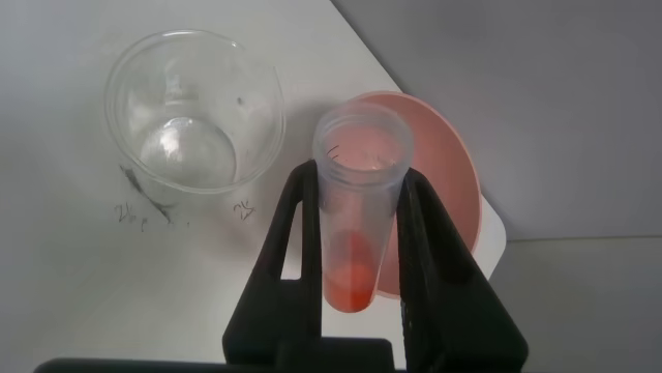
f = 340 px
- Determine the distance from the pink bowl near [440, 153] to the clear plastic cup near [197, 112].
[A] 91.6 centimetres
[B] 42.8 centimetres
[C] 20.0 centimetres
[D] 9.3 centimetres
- C
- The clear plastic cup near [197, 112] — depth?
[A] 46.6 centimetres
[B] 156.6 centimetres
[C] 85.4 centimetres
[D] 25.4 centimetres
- D
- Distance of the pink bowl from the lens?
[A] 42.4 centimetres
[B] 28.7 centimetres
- B
